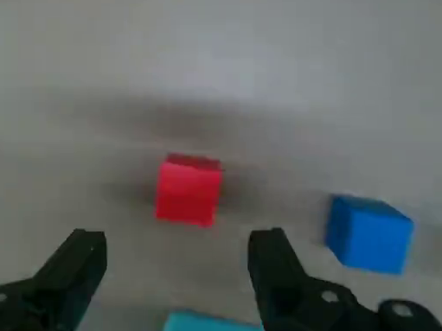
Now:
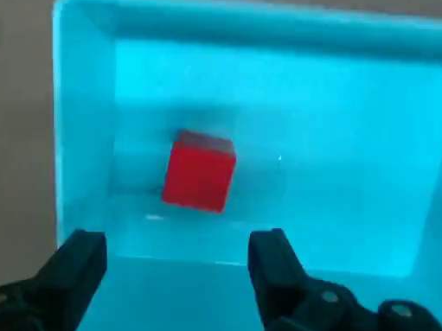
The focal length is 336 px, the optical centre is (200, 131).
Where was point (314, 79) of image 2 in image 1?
out of view
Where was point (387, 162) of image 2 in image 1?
out of view
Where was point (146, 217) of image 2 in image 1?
out of view
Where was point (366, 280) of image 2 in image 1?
out of view
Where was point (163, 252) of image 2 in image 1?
out of view
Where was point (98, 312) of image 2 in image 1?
out of view
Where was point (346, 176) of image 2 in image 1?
out of view
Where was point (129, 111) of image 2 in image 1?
out of view
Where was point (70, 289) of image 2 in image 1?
on the gripper
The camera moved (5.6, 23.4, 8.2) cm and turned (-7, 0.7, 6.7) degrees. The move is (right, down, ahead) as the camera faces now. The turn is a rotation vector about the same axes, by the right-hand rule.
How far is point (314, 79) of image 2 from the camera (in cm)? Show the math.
Same point in image 1: out of view, so can't triangulate
Depth by eye: about 28.5 cm
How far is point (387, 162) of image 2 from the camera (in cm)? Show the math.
Same point in image 1: out of view, so can't triangulate
Depth by eye: about 30.3 cm
